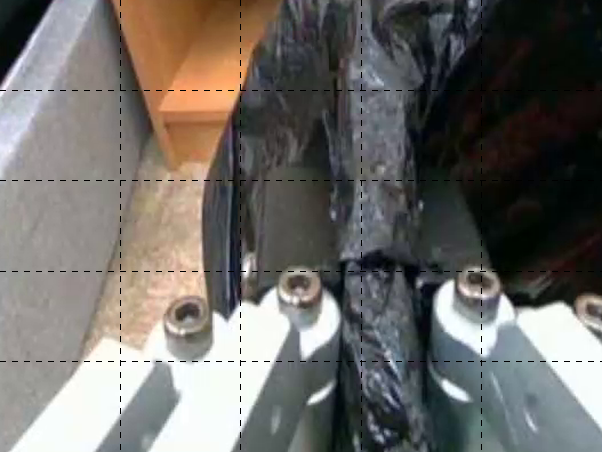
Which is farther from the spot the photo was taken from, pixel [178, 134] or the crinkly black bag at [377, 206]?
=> pixel [178, 134]
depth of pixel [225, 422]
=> 7.3 cm
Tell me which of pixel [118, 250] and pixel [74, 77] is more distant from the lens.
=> pixel [118, 250]
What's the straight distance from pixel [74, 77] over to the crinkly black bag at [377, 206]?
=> 49.6 cm
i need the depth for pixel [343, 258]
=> 10.0 cm
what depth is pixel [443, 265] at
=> 10.3 cm
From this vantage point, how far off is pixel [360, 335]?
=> 9.5 cm
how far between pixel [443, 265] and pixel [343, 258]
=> 1.9 cm
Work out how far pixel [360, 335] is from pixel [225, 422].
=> 3.0 cm
